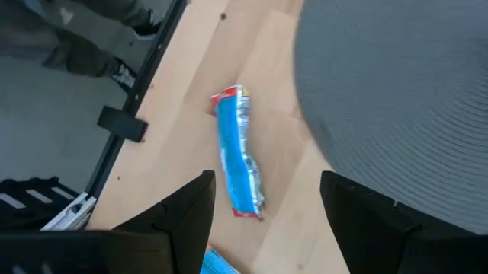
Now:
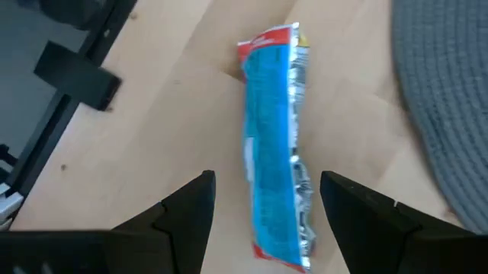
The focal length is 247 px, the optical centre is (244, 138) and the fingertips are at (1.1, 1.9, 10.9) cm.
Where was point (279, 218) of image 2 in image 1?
[242, 189]
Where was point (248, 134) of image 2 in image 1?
[222, 146]
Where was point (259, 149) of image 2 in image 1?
[227, 153]
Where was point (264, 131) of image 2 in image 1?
[228, 143]
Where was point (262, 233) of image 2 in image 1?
[234, 199]
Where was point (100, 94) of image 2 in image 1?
[137, 133]
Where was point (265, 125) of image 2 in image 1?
[229, 141]
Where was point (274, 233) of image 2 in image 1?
[240, 198]
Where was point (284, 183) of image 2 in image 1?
[242, 170]
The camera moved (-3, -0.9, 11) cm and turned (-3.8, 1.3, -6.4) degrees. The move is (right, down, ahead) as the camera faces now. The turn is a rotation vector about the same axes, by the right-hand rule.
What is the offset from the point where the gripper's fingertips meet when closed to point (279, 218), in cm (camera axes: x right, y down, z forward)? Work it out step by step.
Same point in image 1: (242, 189)
Lens distortion: small
Corrected for the turn = (242, 189) rotated by (3.8, -1.3, 6.4) degrees = (232, 171)
Disparity in x = 232 - 279 = -47 px
Pixels from centre = 232 - 244 = -12 px
Depth = (focal length · move right - pixels from centre · move ahead) / disparity = (247 · (-3) - (-12) · 11) / (-47) = (-741 - (-132)) / (-47) = -609 / (-47) = 13.0 cm
Right of the camera = (x - centre x) · depth / focal length = (279 - 244) · 13.0 / 247 = 1.8 cm
Down from the camera = (y - centre y) · depth / focal length = (218 - 138) · 13.0 / 247 = 4.2 cm
From the fingertips = (right, down, depth) - fingertips = (1.8, 4.2, 13.0) - (1.1, 1.9, 10.9) = (0.7, 2.3, 2.1) cm
If I closed now, would that point be between the fingertips? no
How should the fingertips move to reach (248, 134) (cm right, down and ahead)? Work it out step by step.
Same point in image 1: (222, 146)
Lens distortion: small
Corrected for the turn = (222, 146) rotated by (3.8, -1.3, 6.4) degrees = (216, 127)
Disparity in x = 216 - 248 = -32 px
Pixels from centre = 216 - 244 = -28 px
Depth = (focal length · move right - pixels from centre · move ahead) / disparity = (247 · (-3) - (-28) · 11) / (-32) = (-741 - (-308)) / (-32) = -433 / (-32) = 13.5 cm
Right of the camera = (x - centre x) · depth / focal length = (248 - 244) · 13.5 / 247 = 0.2 cm
Down from the camera = (y - centre y) · depth / focal length = (134 - 138) · 13.5 / 247 = -0.2 cm
From the fingertips = (right, down, depth) - fingertips = (0.2, -0.2, 13.5) - (1.1, 1.9, 10.9) = (-0.9, -2.1, 2.6) cm
If I closed now, would that point be between the fingertips? no
